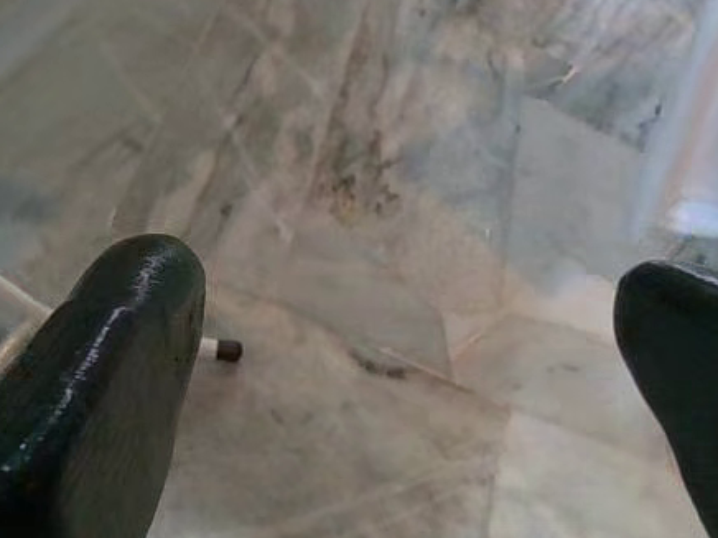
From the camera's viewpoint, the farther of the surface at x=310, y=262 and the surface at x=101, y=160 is the surface at x=101, y=160.
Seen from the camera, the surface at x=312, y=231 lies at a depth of 1000 mm.
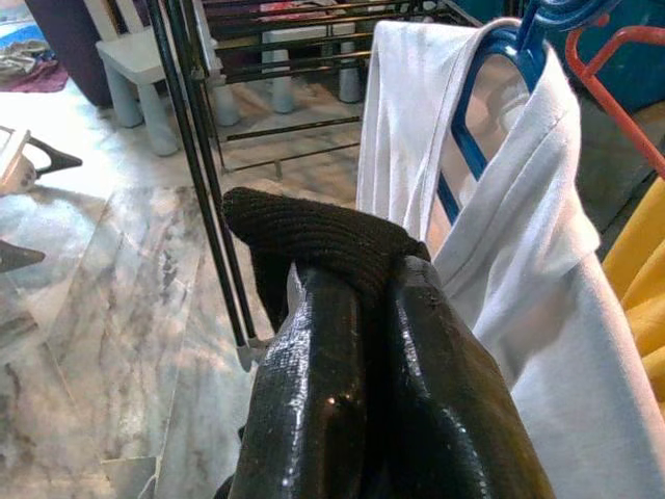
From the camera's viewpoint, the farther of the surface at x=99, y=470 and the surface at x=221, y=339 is the surface at x=221, y=339.
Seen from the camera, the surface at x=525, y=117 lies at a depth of 145 mm.
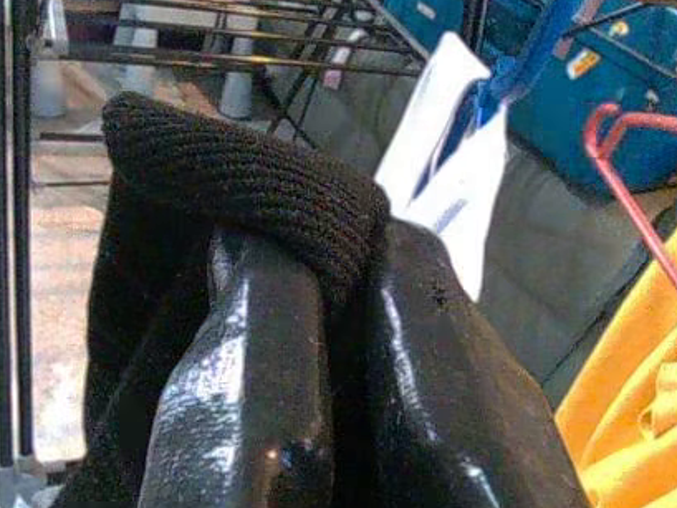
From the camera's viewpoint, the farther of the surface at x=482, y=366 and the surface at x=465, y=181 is the surface at x=465, y=181.
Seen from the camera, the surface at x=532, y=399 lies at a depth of 64 mm.
